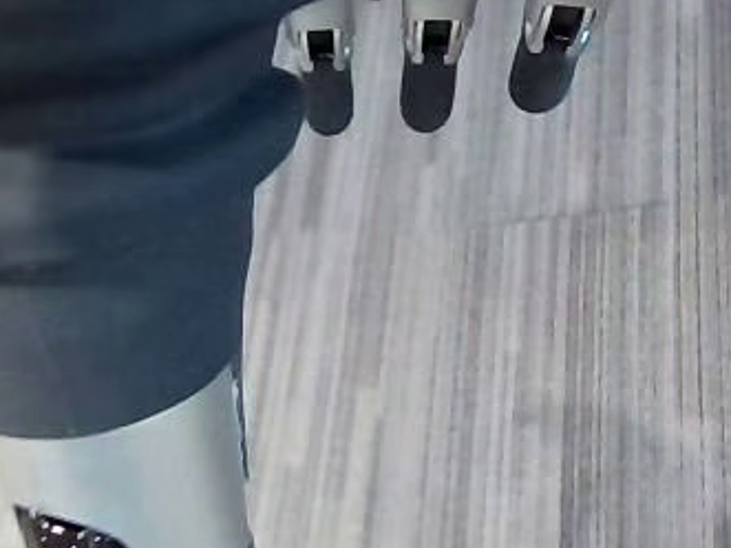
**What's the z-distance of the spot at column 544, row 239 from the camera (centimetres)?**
67.9 centimetres.

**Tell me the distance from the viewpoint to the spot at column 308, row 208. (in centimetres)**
88.2 centimetres.

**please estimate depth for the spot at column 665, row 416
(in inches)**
22.8 inches.

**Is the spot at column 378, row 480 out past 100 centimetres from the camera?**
No.

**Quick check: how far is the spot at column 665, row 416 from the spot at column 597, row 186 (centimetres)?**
22.4 centimetres.

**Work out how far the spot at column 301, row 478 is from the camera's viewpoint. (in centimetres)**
75.3 centimetres.

